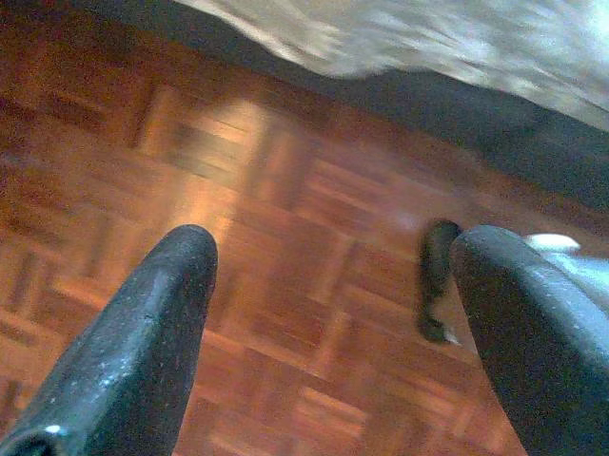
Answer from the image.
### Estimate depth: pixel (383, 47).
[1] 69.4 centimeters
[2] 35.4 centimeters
[2] 35.4 centimeters

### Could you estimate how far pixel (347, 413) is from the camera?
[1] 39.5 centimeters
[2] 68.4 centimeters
[2] 68.4 centimeters

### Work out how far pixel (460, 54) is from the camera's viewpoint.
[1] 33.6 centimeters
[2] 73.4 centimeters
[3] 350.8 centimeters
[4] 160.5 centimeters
[1] 33.6 centimeters

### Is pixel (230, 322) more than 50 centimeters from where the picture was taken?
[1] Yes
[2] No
[1] Yes

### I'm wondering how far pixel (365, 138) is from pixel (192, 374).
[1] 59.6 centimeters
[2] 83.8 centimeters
[1] 59.6 centimeters

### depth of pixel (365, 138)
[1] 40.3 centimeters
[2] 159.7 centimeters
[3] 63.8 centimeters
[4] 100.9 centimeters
[3] 63.8 centimeters

